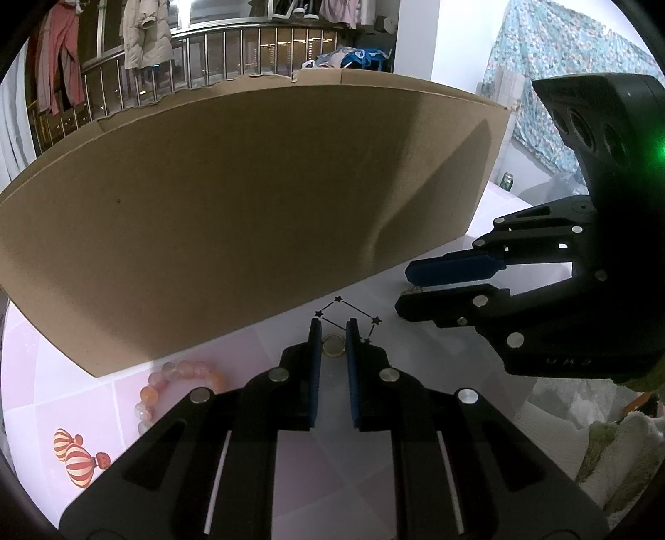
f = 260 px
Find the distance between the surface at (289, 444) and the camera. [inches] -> 3.5
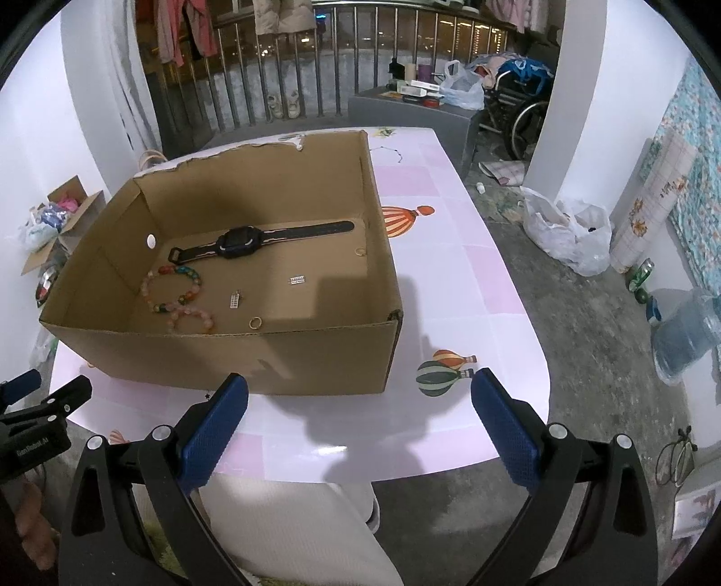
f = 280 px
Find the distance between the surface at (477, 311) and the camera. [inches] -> 9.6
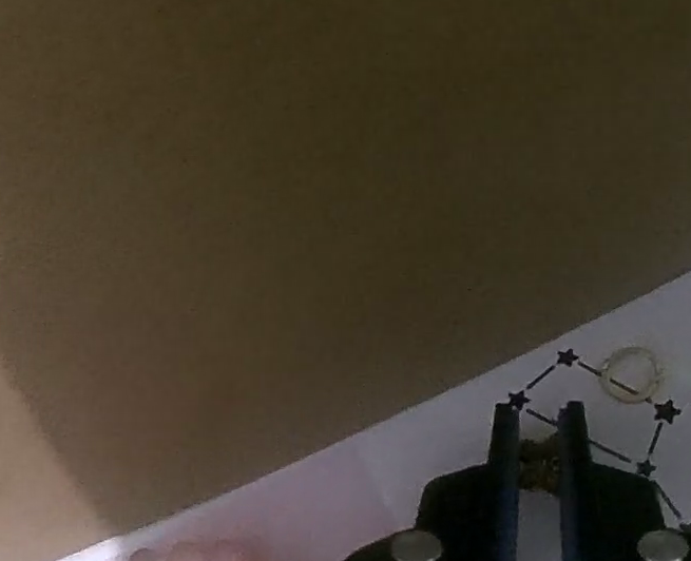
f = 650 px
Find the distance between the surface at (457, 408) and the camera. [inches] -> 5.3
